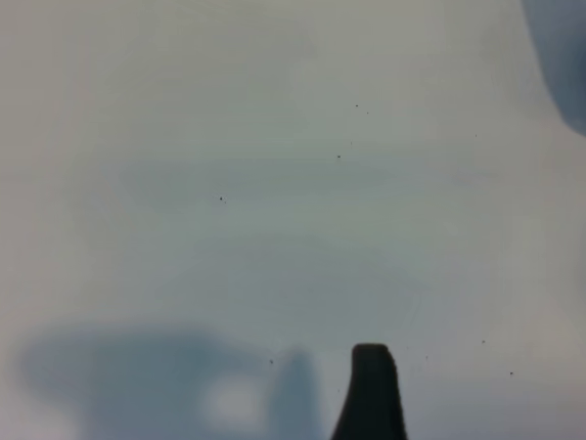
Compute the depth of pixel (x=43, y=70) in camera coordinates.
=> approximately 39.2 centimetres
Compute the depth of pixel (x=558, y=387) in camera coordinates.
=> approximately 28.9 centimetres
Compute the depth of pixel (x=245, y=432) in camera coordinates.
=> approximately 27.7 centimetres
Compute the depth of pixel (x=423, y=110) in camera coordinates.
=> approximately 37.9 centimetres
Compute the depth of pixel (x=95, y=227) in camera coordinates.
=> approximately 33.1 centimetres
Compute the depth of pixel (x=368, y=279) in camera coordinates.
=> approximately 31.7 centimetres
